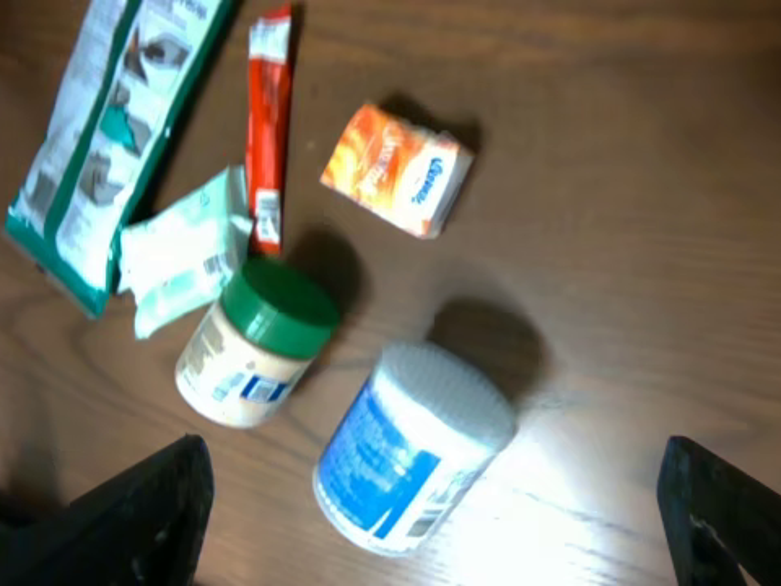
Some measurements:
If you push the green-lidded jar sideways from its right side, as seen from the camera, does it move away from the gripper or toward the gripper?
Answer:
Away from the gripper.
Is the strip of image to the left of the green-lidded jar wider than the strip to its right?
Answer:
No.
